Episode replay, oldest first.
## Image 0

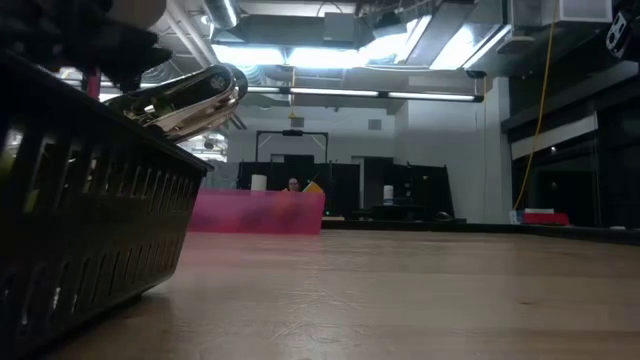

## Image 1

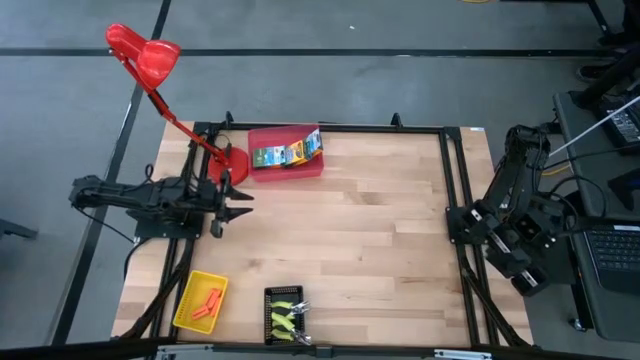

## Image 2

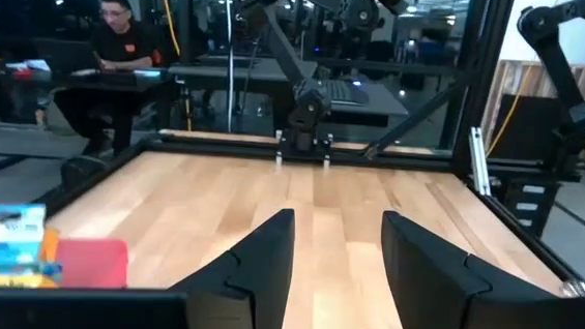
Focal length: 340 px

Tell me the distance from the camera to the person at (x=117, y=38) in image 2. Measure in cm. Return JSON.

{"value_cm": 259.5}

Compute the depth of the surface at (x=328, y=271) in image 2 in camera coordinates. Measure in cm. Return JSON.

{"value_cm": 42.7}

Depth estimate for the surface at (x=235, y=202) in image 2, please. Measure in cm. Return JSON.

{"value_cm": 58.5}

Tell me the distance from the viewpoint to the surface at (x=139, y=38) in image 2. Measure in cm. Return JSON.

{"value_cm": 271.8}

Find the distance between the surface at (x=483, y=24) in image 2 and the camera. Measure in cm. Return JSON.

{"value_cm": 66.9}

